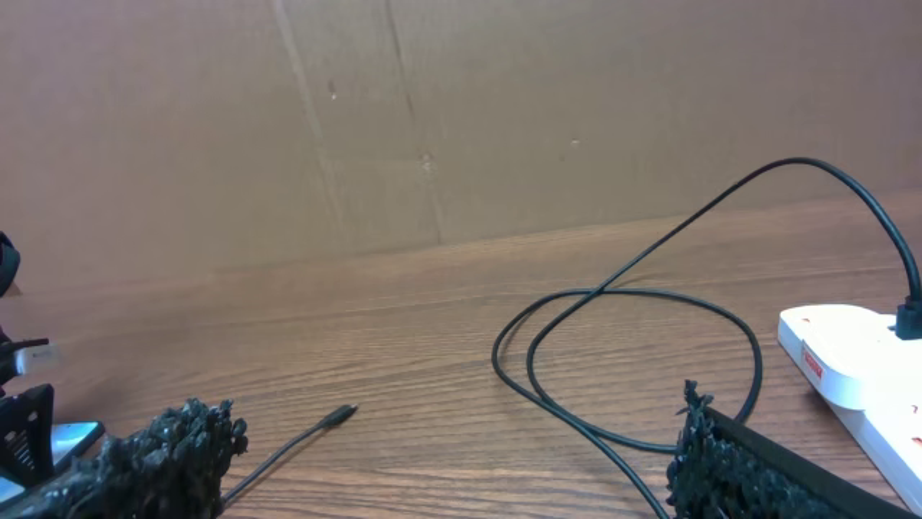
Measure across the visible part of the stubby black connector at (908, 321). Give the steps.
Physical size ≈ 2.4 cm
Edges: (908, 297), (908, 339)
Apparent size = 339 − 297 = 42 px
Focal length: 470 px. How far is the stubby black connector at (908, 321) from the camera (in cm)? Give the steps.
Distance from the camera = focal length × physical size / apparent size = 470 × 2.4 / 42 = 26.9 cm
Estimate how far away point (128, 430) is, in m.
0.424
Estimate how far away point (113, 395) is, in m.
0.482
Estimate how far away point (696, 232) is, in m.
0.535
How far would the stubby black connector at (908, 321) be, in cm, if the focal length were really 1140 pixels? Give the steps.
Distance from the camera = focal length × physical size / apparent size = 1140 × 2.4 / 42 = 65.1 cm
